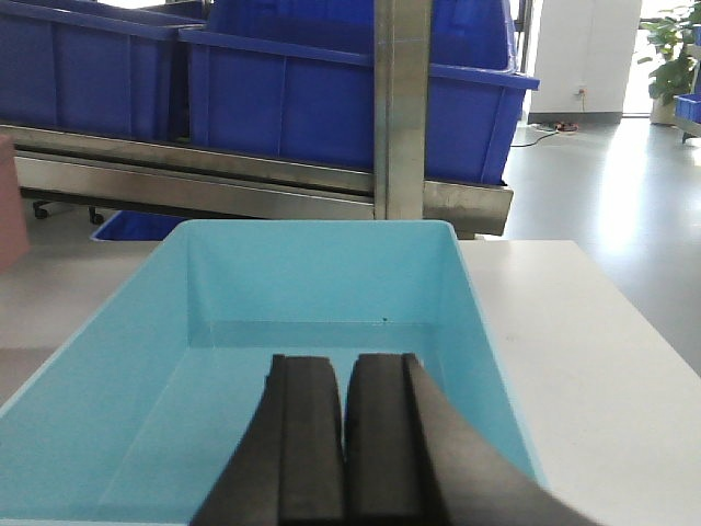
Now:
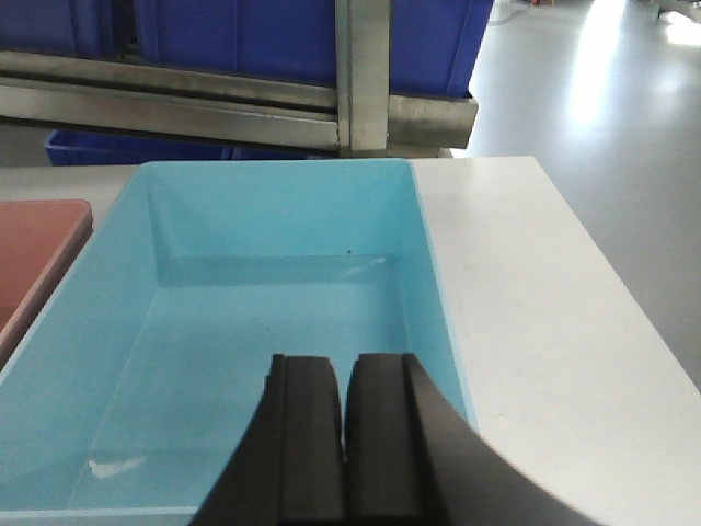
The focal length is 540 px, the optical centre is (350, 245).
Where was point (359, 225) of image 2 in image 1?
[397, 290]
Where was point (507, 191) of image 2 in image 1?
[547, 271]
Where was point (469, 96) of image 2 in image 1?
[503, 185]
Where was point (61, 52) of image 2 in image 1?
[119, 136]
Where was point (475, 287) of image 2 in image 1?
[520, 360]
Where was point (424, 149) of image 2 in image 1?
[459, 233]
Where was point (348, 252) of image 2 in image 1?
[385, 320]
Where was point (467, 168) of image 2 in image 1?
[504, 248]
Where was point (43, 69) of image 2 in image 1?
[100, 151]
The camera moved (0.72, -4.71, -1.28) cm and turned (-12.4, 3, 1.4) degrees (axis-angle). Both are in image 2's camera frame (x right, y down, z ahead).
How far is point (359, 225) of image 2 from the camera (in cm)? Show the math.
Same point in image 1: (397, 290)
Lens distortion: small
With the camera's turn undone = (397, 290) rotated by (12.4, -3, -1.4) degrees = (368, 172)
Disparity in y = 172 − 225 = -53 px
Pixels from centre = 172 − 245 = -73 px
Depth = (focal length × move down − pixels from centre × move ahead) ÷ disparity = (540 × (-4.71) − (-73) × (-1.28)) ÷ (-53) = (-2543.4 − 93.44) ÷ (-53) = -2636.84 ÷ (-53) = 49.8 cm
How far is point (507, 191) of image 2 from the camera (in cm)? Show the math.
Same point in image 1: (547, 271)
Lens distortion: small
With the camera's turn undone = (547, 271) rotated by (12.4, -3, -1.4) degrees = (517, 149)
Disparity in y = 149 − 191 = -42 px
Pixels from centre = 149 − 245 = -96 px
Depth = (focal length × move down − pixels from centre × move ahead) ÷ disparity = (540 × (-4.71) − (-96) × (-1.28)) ÷ (-42) = (-2543.4 − 122.88) ÷ (-42) = -2666.28 ÷ (-42) = 63.5 cm
